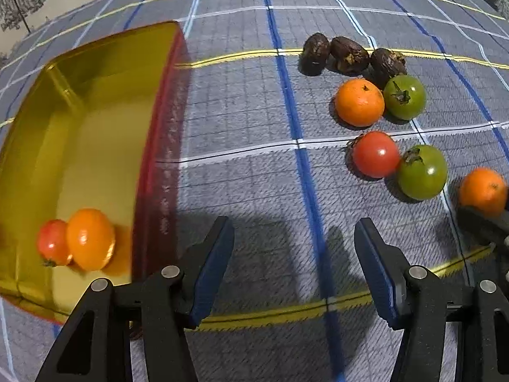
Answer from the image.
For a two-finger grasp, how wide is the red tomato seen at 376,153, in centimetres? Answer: 3.2
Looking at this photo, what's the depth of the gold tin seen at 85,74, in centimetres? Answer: 19.9
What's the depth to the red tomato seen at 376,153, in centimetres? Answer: 15.4
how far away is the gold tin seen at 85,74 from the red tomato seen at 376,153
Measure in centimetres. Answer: 29.5
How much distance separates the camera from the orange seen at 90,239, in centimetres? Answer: 10.7
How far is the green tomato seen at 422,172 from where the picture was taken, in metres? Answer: 0.142
